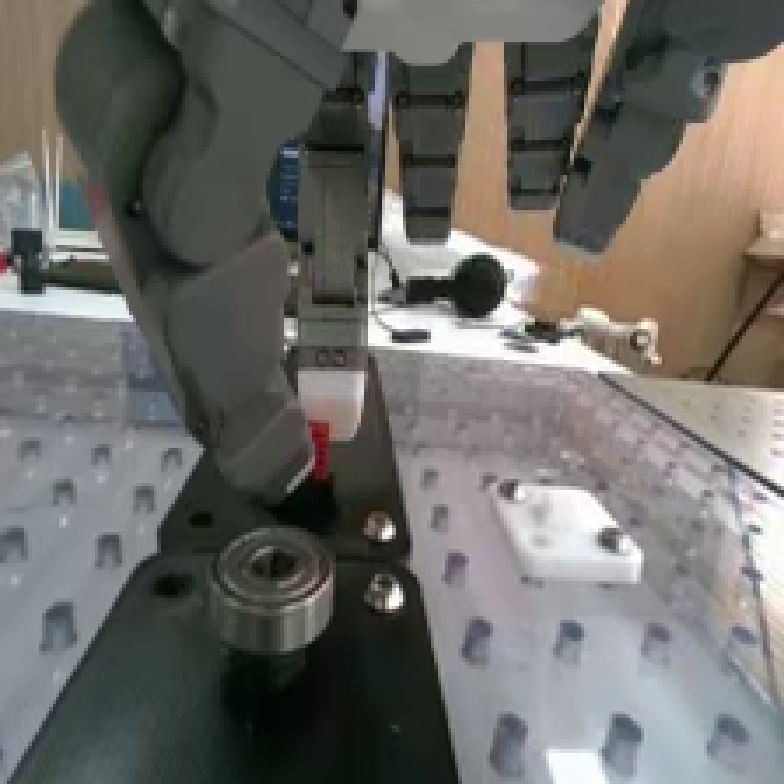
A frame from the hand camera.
the metal bearing width, estimated:
2 centimeters
